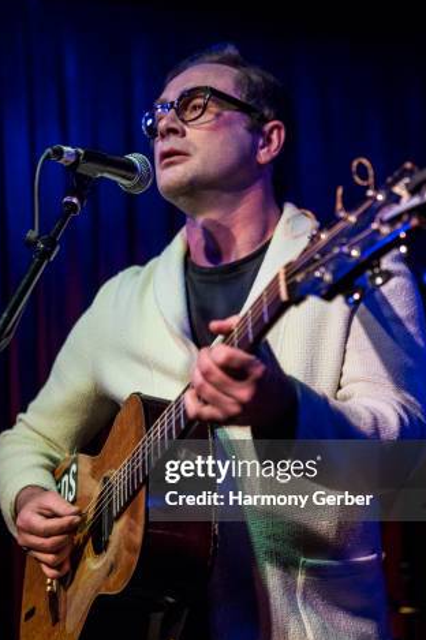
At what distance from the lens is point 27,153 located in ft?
14.3

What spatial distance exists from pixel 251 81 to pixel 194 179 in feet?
1.28

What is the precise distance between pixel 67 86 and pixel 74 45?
8.2 inches

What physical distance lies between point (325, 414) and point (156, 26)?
3.42 metres

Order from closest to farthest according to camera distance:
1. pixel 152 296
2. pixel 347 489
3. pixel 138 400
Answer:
pixel 347 489, pixel 138 400, pixel 152 296

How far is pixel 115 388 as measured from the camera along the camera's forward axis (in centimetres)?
247

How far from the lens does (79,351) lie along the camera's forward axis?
2.63 m

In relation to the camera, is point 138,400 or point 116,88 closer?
point 138,400

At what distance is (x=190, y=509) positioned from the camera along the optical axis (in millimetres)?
1859

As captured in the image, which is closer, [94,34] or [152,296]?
[152,296]

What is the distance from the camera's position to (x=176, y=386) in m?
2.26

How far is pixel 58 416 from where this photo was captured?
266 cm

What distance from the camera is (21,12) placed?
176 inches

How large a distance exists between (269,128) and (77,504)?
3.75 feet

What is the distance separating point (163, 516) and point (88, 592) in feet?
1.23

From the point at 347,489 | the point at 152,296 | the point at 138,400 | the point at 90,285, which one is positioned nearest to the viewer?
the point at 347,489

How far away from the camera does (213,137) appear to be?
2486 millimetres

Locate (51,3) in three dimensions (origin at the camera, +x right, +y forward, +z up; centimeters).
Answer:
(-78, 450, 152)

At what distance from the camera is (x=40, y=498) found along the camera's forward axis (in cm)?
237

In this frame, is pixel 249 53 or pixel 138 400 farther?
pixel 249 53

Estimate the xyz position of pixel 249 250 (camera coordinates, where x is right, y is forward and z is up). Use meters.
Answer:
(0.09, 2.43, 0.18)

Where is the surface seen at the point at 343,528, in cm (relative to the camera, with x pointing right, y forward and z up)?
(27, 189, -43)

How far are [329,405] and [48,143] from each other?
10.1 feet
